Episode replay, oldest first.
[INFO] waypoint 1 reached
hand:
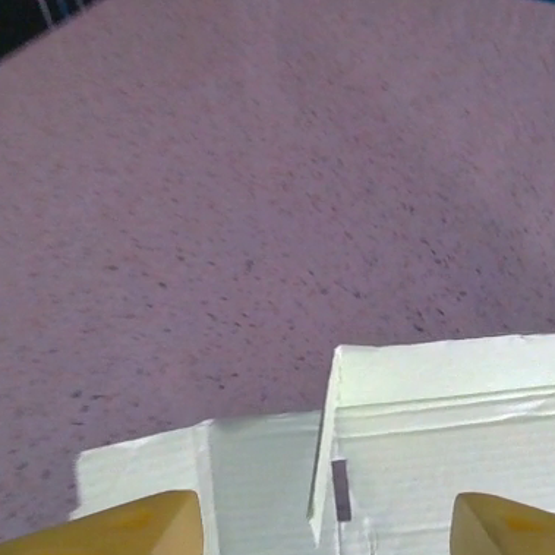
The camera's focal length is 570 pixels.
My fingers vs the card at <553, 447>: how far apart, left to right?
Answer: Right 2.9in.
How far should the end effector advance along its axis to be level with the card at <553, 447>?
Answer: About 3.0in.
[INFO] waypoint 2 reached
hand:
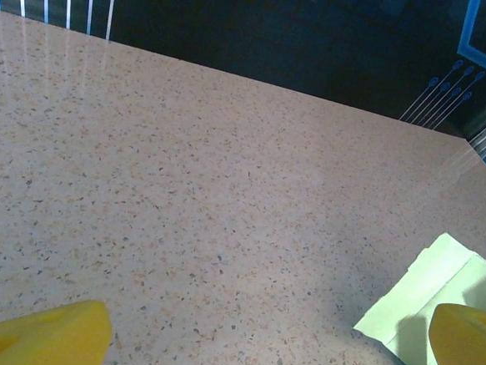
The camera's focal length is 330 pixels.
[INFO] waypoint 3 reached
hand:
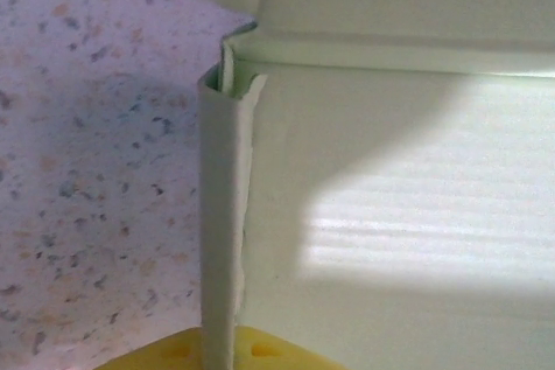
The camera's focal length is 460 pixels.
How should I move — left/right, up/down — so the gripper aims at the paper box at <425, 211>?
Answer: Right 2.1in / up 0.5in.
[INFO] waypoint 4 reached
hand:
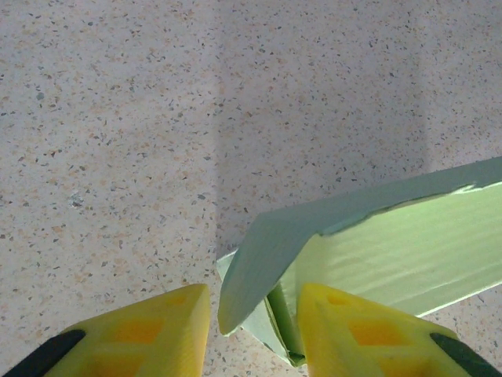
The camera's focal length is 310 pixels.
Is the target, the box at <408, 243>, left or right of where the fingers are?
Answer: Right.
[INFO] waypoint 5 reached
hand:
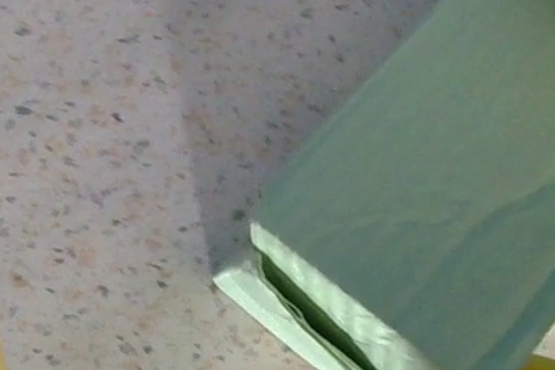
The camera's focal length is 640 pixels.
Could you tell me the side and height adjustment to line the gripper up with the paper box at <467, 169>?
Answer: Right 1.3in / up 1.2in.
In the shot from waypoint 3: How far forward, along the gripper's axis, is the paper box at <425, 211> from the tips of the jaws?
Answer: About 1.5in.
